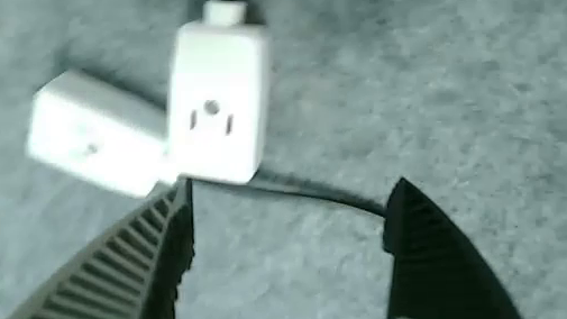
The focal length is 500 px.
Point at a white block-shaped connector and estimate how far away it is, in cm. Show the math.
Location: (97, 131)
Endpoints: (85, 180), (122, 92)
Apparent span = √((122 − 85)² + (180 − 92)²) = 95 px
Actual span ≈ 3.6 cm
Distance from the camera = focal length × actual span / apparent span = 500 × 3.6 / 95 = 18.9 cm
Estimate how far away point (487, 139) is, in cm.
16.9
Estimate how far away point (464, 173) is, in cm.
17.6
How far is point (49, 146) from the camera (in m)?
0.19
